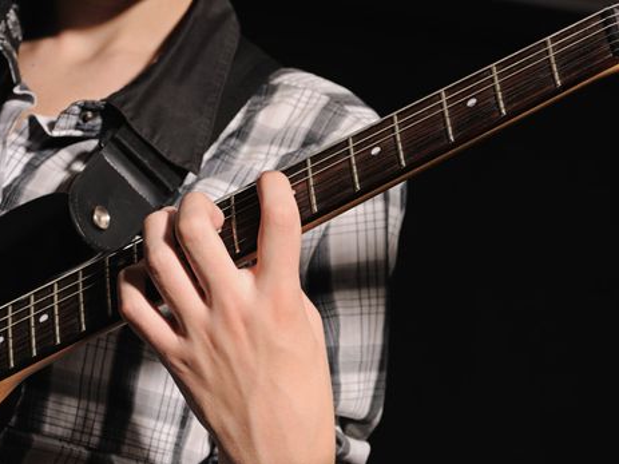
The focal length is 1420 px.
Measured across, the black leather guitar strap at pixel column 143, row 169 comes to 6 centimetres.
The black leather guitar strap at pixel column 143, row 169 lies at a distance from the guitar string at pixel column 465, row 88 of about 26 centimetres.
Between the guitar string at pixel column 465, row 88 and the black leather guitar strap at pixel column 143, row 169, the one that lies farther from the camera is the black leather guitar strap.
